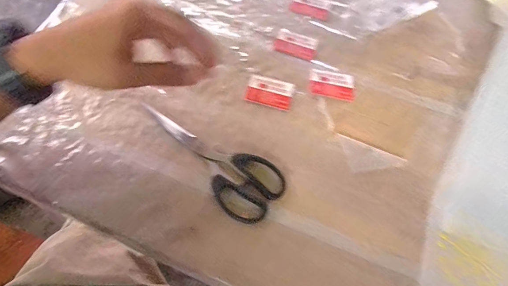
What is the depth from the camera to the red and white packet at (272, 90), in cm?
37.0
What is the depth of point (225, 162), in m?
0.334
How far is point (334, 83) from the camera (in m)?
0.374
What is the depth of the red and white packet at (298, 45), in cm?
40.4
